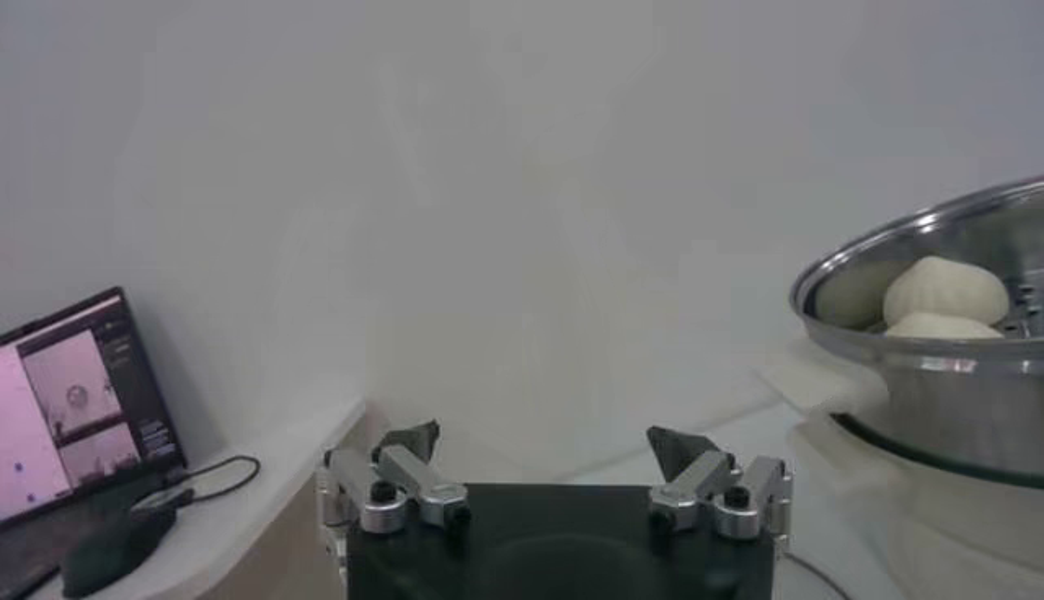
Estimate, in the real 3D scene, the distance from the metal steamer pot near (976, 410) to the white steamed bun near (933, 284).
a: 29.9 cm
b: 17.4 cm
b

